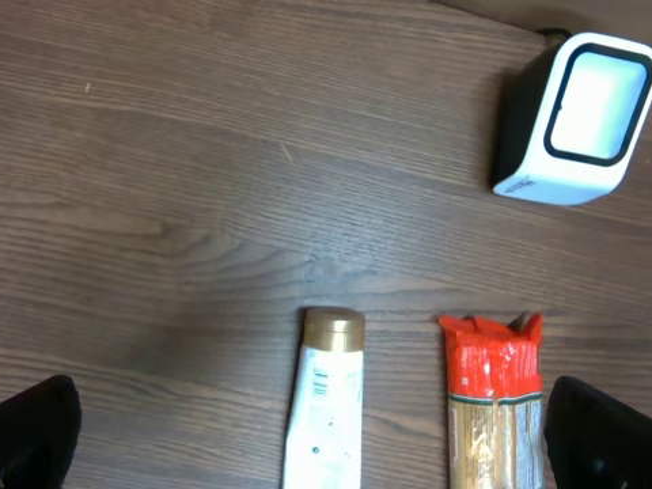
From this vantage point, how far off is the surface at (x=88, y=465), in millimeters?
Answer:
The surface at (x=88, y=465) sits about 342 millimeters away.
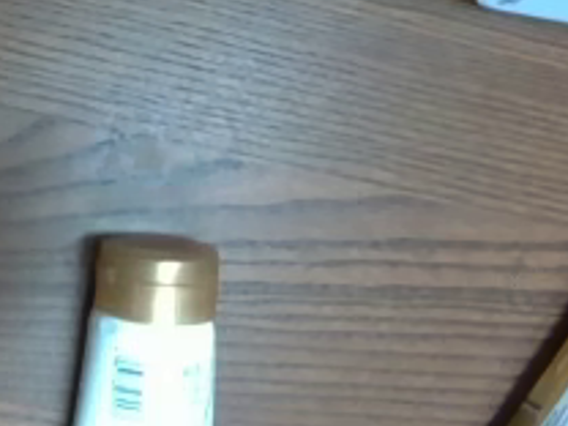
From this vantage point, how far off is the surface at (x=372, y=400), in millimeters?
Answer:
The surface at (x=372, y=400) sits about 421 millimeters away.
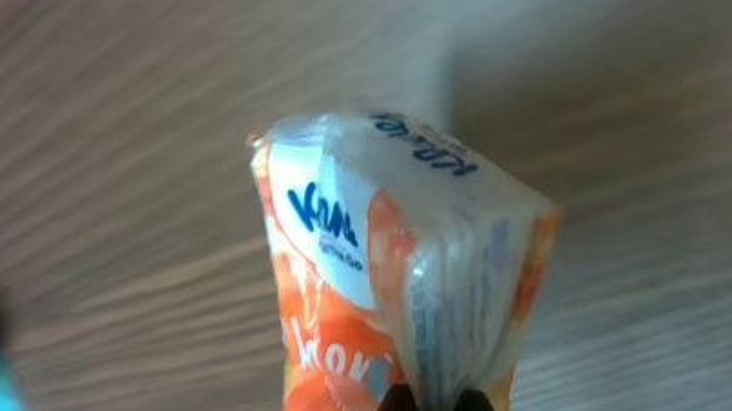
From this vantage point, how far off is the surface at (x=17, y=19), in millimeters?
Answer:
The surface at (x=17, y=19) sits about 233 millimeters away.
